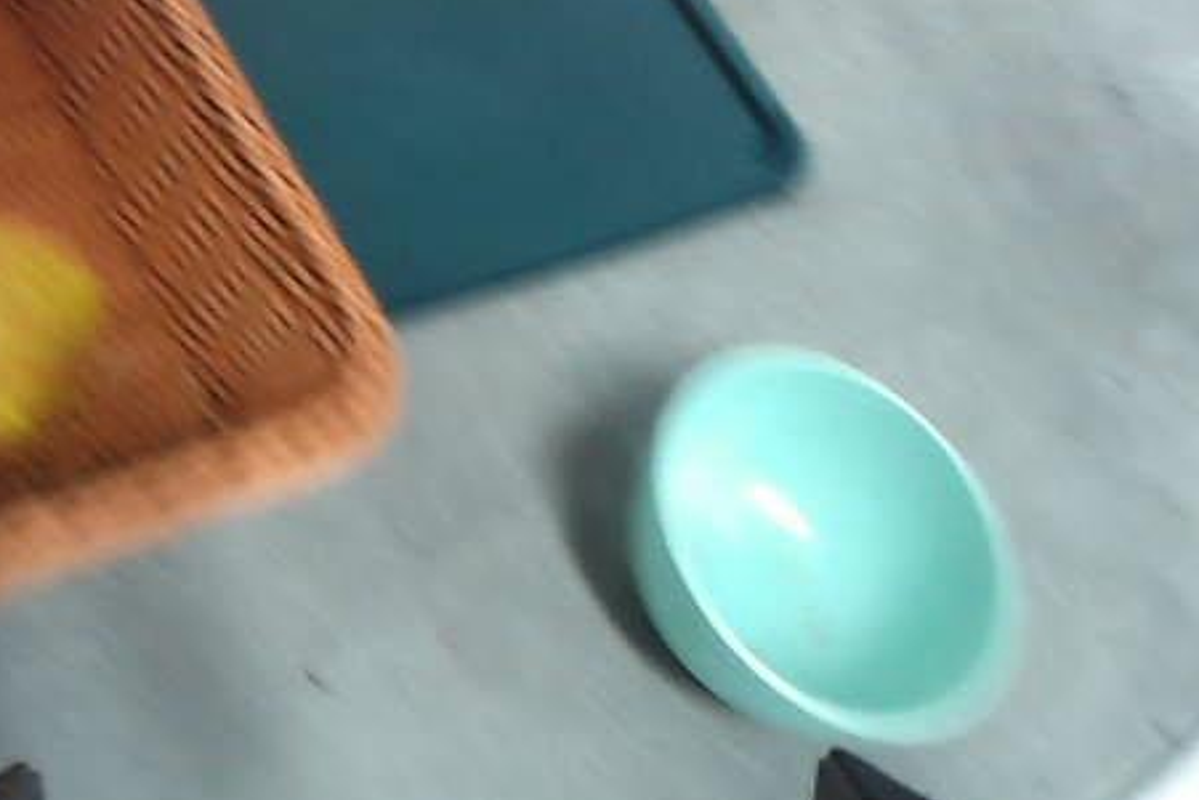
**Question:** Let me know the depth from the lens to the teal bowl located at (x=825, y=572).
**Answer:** 41.3 cm

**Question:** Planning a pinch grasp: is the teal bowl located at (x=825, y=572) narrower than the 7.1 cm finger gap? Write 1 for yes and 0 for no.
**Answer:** 0

